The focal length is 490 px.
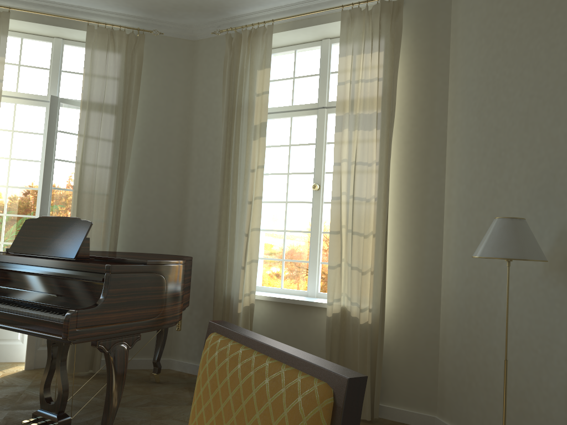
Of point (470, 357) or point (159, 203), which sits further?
point (159, 203)

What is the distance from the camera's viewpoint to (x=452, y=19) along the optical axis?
156 inches

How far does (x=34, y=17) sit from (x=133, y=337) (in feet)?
11.9

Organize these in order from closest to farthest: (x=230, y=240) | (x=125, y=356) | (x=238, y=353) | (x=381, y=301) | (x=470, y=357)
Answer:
(x=238, y=353)
(x=125, y=356)
(x=470, y=357)
(x=381, y=301)
(x=230, y=240)

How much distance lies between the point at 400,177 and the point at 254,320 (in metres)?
1.88

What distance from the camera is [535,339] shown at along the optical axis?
2877 mm

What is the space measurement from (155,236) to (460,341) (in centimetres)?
311

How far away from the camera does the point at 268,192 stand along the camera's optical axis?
5055 millimetres

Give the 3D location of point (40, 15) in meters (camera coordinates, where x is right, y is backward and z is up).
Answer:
(-2.43, -4.91, 1.98)

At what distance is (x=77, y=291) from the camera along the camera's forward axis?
2.98m

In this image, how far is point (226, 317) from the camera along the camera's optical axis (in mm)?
4616

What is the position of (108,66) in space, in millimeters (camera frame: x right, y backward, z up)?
(-1743, -4900, 1461)

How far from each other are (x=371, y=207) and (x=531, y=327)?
1.50 meters

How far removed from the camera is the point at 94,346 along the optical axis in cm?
282

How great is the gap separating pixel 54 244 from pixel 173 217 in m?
1.93

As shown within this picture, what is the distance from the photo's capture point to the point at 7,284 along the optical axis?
333 cm

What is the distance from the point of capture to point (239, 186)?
4.67 meters

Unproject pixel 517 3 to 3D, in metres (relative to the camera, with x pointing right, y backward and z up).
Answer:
(1.55, -3.24, 1.38)

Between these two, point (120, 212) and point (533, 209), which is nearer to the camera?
point (533, 209)

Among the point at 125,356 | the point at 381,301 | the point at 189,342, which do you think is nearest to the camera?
the point at 125,356

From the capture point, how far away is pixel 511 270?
122 inches

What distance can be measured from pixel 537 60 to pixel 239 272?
9.34 feet

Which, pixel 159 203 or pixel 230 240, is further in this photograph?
pixel 159 203
